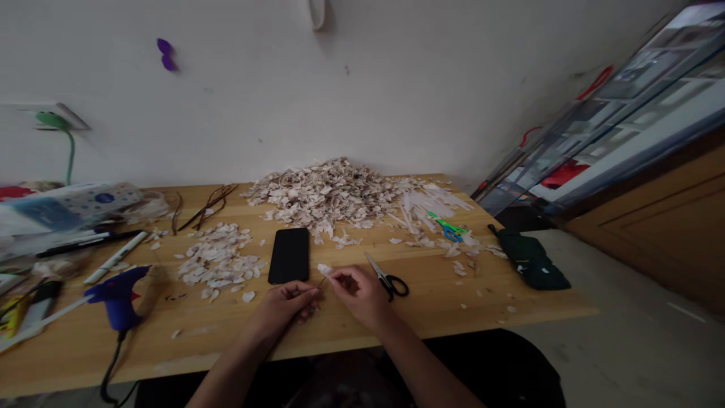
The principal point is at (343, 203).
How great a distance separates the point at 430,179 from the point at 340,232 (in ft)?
1.459

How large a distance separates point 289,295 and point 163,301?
24.5 centimetres

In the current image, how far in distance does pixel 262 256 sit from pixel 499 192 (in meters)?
1.986

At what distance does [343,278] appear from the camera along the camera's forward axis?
0.335 m

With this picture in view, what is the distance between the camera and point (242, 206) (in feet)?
1.800

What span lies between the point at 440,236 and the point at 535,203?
1740 mm

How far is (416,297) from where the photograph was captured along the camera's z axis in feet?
1.128

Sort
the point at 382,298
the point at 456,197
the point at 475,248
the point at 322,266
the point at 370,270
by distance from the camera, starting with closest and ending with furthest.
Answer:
the point at 382,298 → the point at 322,266 → the point at 370,270 → the point at 475,248 → the point at 456,197

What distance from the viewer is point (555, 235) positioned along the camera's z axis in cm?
128.6

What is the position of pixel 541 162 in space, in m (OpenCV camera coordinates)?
(1.751, -0.477, 1.591)

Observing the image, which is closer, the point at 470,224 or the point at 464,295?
the point at 464,295

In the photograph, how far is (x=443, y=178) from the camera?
696 mm

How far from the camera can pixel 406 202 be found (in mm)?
562

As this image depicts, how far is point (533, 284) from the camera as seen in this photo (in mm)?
350

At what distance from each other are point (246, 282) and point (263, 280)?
0.034 meters

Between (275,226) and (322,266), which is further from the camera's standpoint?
(275,226)

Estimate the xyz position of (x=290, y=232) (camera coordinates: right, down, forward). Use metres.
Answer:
(-0.135, 0.096, 0.450)

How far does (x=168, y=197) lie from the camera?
580 millimetres

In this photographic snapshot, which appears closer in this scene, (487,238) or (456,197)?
(487,238)

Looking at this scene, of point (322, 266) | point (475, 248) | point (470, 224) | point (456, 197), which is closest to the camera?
point (322, 266)

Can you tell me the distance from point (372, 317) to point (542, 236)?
1726mm

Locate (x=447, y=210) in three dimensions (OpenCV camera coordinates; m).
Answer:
(0.312, 0.026, 0.540)

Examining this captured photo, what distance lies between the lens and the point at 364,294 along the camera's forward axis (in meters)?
0.281
